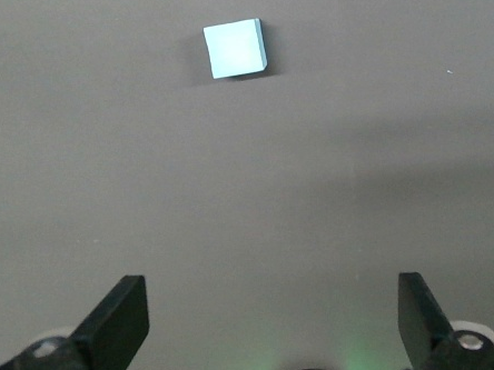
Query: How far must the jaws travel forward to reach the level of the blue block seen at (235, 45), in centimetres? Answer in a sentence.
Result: The forward offset of the blue block seen at (235, 45) from the gripper's fingertips along the gripper's pointing direction is 34.5 centimetres.
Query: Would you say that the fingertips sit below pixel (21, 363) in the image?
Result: No.
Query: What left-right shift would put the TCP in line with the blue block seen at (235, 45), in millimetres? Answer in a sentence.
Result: In the left-right direction, the blue block seen at (235, 45) is displaced from the claw by 66 millimetres to the left.
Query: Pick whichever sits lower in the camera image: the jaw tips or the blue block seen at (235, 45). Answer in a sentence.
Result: The jaw tips are lower in the camera image.
